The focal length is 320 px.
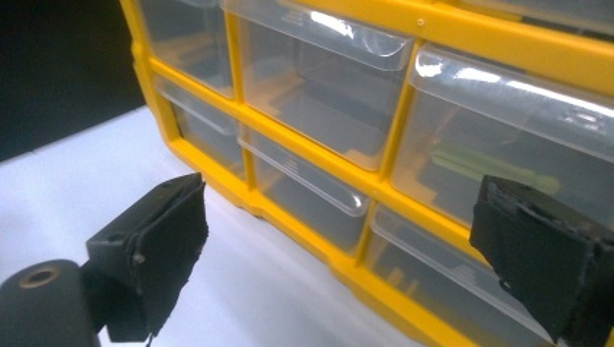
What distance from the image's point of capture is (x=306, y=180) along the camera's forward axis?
8.46 inches

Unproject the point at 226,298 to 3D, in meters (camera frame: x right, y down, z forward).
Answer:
(-0.064, 0.101, 0.252)

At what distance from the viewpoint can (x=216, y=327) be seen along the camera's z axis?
0.773ft

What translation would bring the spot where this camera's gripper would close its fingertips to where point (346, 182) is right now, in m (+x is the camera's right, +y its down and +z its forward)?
(0.017, 0.000, 0.086)

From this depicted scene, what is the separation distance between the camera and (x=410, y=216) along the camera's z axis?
0.578ft

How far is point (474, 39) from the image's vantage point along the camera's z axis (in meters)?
0.113

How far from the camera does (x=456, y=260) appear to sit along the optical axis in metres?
0.168

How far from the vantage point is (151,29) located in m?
0.264

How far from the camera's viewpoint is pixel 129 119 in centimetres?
42.0

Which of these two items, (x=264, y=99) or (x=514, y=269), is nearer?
(x=514, y=269)

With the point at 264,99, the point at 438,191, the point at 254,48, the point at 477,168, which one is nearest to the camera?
the point at 477,168

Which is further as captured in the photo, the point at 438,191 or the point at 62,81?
the point at 62,81

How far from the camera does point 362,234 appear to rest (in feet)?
0.715

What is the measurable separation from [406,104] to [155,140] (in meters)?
0.339

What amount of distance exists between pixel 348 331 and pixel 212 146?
20.8cm

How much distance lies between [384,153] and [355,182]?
0.099ft

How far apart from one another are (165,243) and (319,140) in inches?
5.63

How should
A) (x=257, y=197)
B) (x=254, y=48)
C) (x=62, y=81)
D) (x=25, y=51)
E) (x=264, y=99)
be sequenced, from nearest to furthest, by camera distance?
(x=254, y=48) → (x=264, y=99) → (x=257, y=197) → (x=25, y=51) → (x=62, y=81)

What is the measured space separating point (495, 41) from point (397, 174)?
0.264 feet

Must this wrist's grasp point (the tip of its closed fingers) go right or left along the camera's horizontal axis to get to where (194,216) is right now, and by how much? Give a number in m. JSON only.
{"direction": "left", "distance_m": 0.038}

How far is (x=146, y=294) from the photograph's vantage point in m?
0.065

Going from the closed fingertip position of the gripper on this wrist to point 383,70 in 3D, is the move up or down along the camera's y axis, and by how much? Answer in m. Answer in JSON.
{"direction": "up", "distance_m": 0.051}

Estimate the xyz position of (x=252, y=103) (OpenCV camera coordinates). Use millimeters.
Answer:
(-39, -50, 227)

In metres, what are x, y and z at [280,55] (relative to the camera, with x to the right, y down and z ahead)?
(-0.016, -0.070, 0.186)

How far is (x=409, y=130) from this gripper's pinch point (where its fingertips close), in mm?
64

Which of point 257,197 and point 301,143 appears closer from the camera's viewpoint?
point 301,143

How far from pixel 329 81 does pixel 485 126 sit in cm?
8.1
